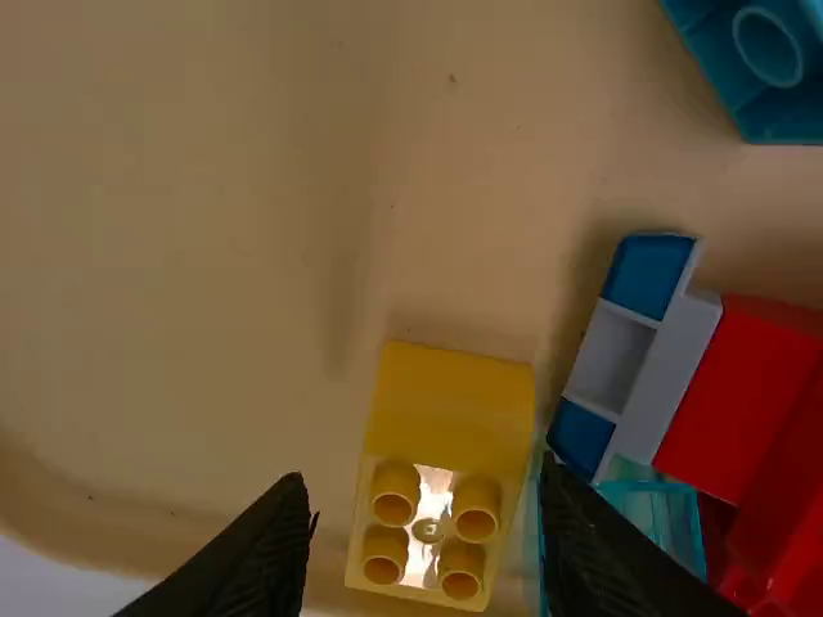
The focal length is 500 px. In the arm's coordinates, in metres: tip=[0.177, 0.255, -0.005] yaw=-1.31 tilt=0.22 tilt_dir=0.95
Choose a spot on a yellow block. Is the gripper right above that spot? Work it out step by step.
Yellow block: at (453, 406)
Going straight down, the gripper lands at: (427, 484)
Offset right in the picture: about 0.005 m
Offset up in the picture: about 0.014 m
Picture right, in the arm's axes = (cos(yaw), sin(yaw)) = (cos(-1.31), sin(-1.31)) = (0.258, -0.966)
Picture up, in the arm's axes = (-sin(yaw), cos(yaw)) = (0.966, 0.258)
Move = offset right * picture right + offset up * picture up = 0.005 * (0.258, -0.966) + 0.014 * (0.966, 0.258) = (0.015, -0.001) m
New position = tip + move = (0.177, 0.255) + (0.015, -0.001) = (0.192, 0.254) m
Length of the move = sqrt(0.015^2 + (-0.001)^2) = 0.015 m
Lined up (within 0.02 m)? 0.015 < 0.02, so yes
